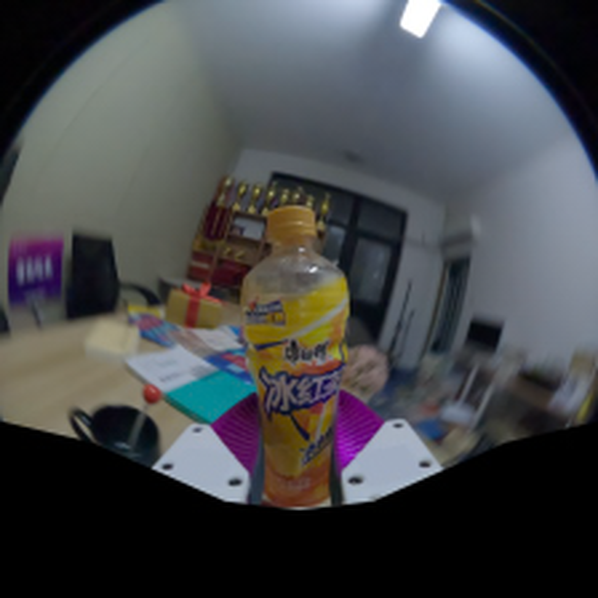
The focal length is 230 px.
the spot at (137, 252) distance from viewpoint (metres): 1.99
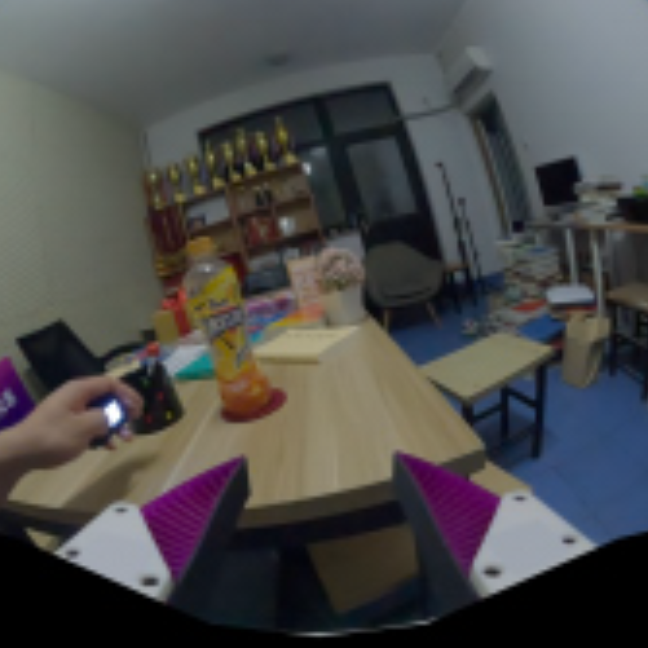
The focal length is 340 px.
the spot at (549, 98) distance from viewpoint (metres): 1.66
